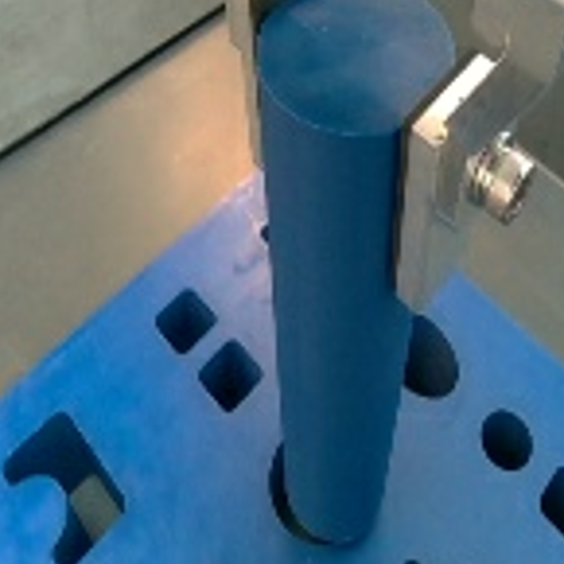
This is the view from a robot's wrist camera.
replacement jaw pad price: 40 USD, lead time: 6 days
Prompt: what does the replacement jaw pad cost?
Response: 40 USD

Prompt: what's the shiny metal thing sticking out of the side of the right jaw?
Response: a bolt

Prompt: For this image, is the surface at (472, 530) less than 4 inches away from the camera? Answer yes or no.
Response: no

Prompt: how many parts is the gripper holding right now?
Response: It's holding one part.

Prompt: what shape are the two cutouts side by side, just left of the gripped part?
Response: They're both square with slightly rounded corners.

